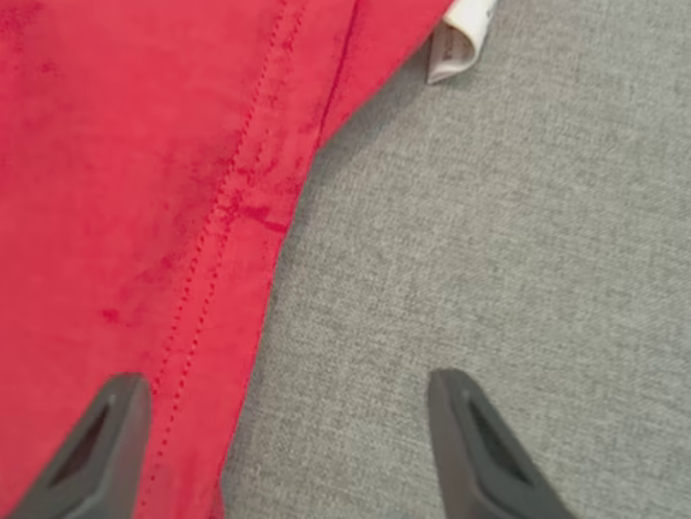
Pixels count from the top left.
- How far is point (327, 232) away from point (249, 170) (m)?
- 0.029 m.
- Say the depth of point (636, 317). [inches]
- 6.7 in.
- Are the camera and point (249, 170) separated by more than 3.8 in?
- Yes.
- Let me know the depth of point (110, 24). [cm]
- 16.1 cm.
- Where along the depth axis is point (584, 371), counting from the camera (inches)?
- 6.4 in.
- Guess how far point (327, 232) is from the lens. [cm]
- 17.6 cm.
